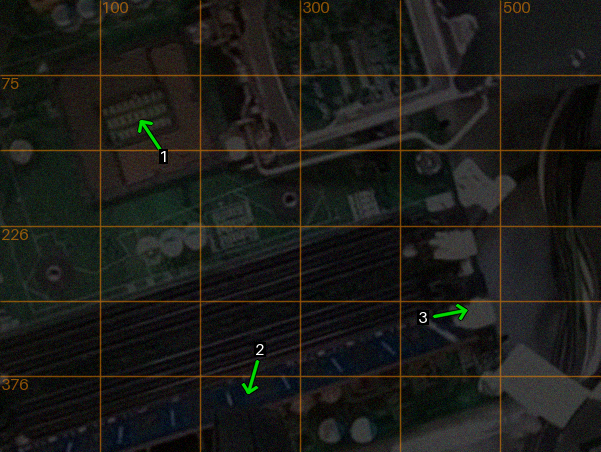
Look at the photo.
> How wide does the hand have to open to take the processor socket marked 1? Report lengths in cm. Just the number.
4.0
